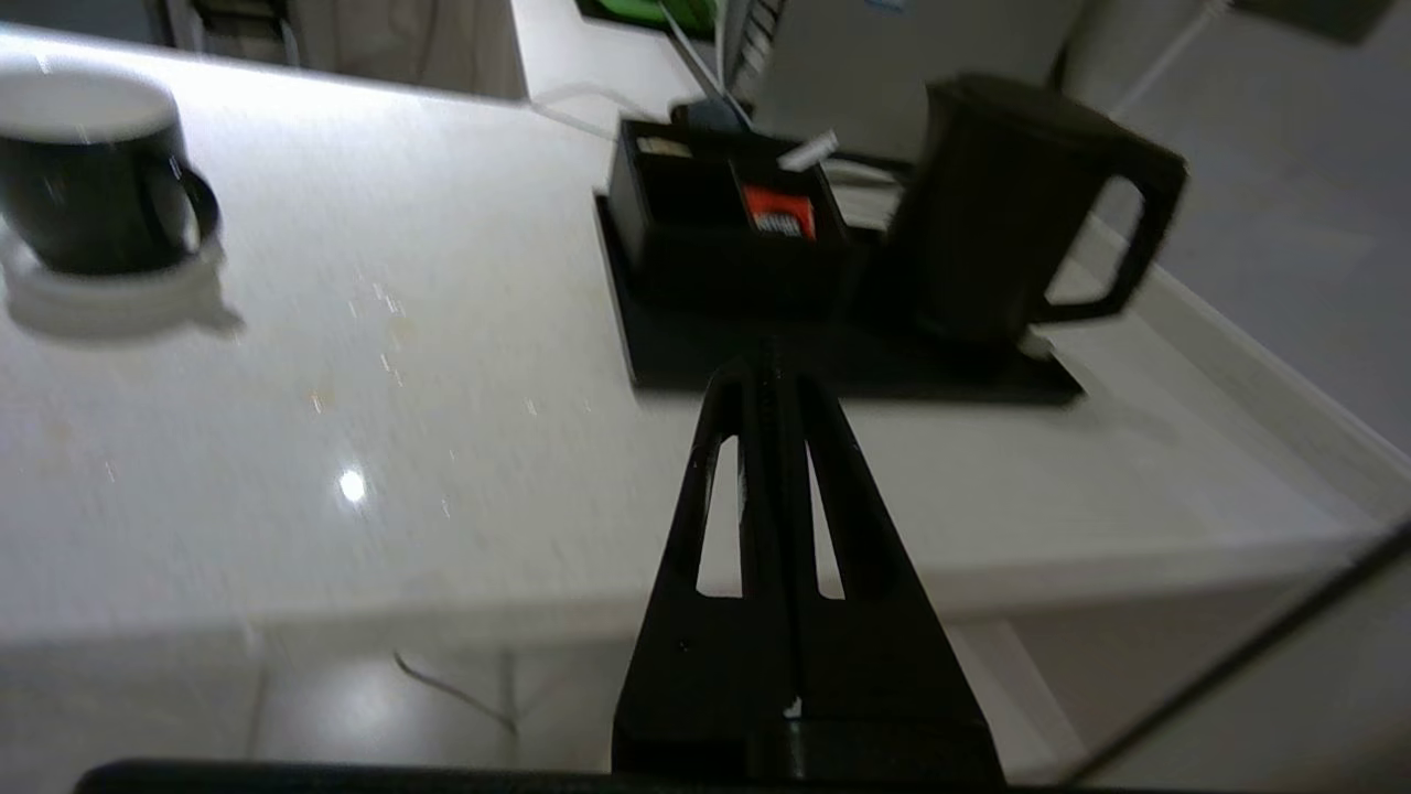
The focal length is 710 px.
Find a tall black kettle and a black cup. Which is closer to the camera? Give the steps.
Tall black kettle: at (1010, 208), depth ≈ 46.4 cm
Black cup: at (93, 182), depth ≈ 34.9 cm
Comparison: 34.9 < 46.4
Closer: black cup
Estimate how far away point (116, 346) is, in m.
0.368
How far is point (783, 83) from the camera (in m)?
0.724
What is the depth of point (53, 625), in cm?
25.9
